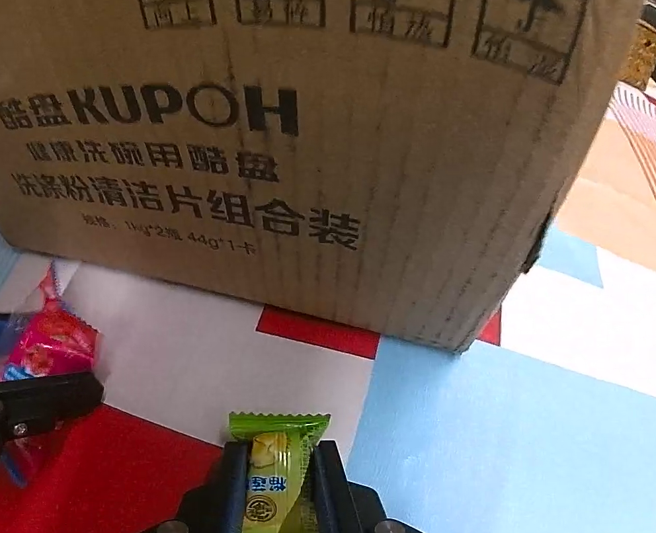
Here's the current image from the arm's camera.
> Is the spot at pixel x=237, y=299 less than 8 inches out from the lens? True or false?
True
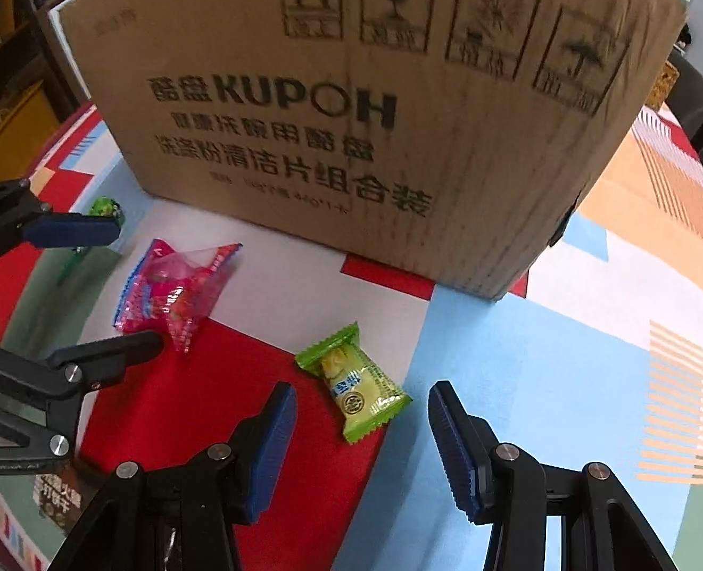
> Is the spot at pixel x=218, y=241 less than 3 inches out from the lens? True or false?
False
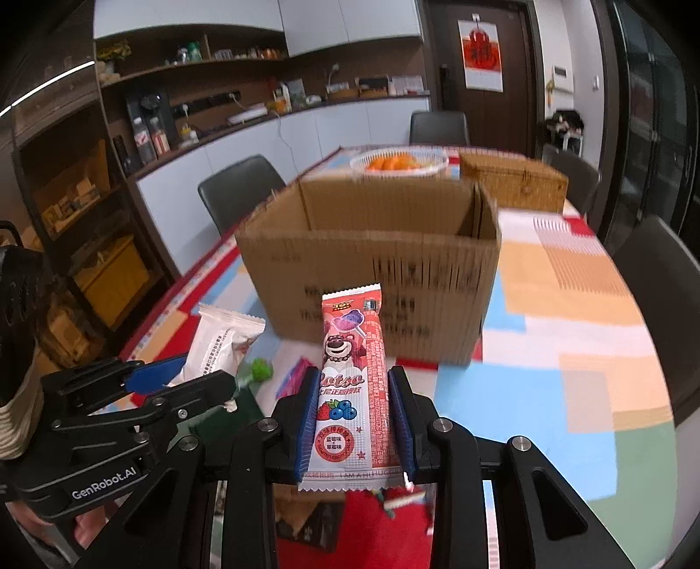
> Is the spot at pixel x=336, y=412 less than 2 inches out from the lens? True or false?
False
